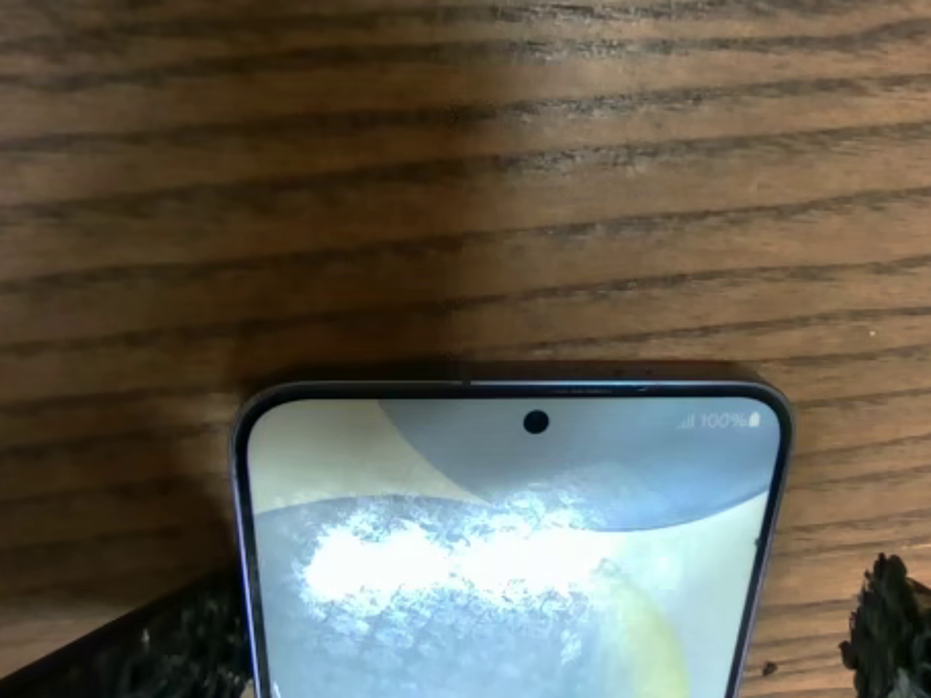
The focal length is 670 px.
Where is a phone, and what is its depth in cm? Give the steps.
Location: (504, 529)
Opposite edges: (242, 553), (766, 553)
Apparent span = 766 - 242 = 524 px
True span: about 7.4 cm
Depth = focal length * true span / apparent span = 670 * 7.4 / 524 = 9.5 cm
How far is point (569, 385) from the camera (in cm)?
8.8
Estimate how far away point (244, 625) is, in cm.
9.3
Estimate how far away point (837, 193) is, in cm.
9.1
